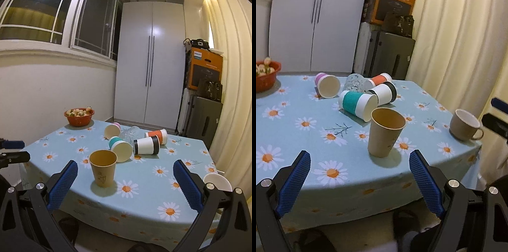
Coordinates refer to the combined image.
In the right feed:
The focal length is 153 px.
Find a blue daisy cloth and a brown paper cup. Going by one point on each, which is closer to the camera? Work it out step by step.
Blue daisy cloth: at (291, 120), depth ≈ 35.9 cm
Brown paper cup: at (385, 132), depth ≈ 26.6 cm
Depths: 26.6 < 35.9
Closer: brown paper cup
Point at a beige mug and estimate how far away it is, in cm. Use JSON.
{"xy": [465, 124], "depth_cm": 37.1}
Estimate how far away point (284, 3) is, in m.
1.14
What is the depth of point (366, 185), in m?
0.26
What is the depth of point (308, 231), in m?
0.43
